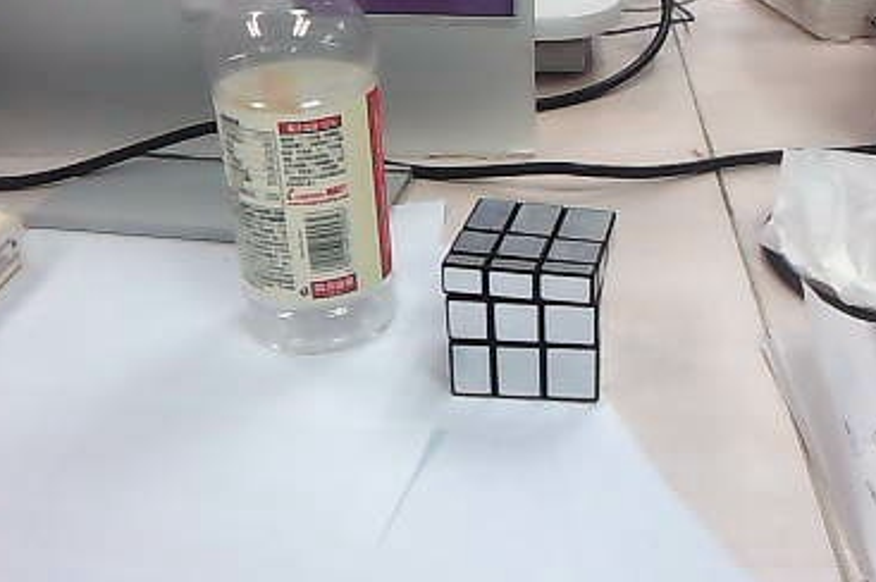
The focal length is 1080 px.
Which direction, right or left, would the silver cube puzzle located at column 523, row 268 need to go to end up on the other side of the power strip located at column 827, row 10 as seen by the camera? right
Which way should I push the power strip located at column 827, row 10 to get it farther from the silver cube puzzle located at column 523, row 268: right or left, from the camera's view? right
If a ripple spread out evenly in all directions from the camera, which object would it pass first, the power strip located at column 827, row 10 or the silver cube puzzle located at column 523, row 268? the silver cube puzzle
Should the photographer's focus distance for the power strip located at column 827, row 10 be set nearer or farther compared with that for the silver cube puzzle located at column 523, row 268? farther
